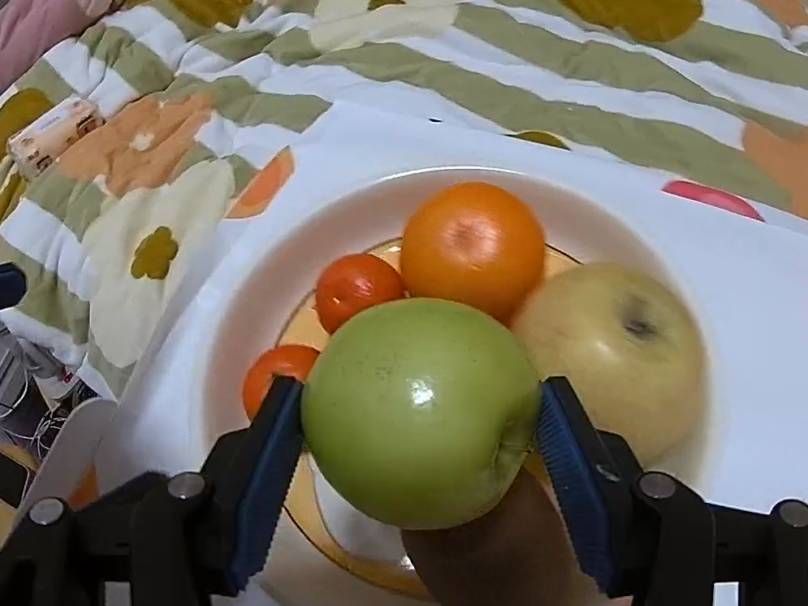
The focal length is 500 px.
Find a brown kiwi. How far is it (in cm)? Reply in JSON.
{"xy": [503, 569], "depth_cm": 12.1}
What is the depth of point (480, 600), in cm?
11.8
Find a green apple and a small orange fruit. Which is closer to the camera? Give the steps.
Green apple: at (421, 400), depth ≈ 9.2 cm
Small orange fruit: at (471, 246), depth ≈ 18.0 cm
Depths: 9.2 < 18.0
Closer to the camera: green apple
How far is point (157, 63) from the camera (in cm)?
70.4
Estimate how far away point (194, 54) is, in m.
0.727
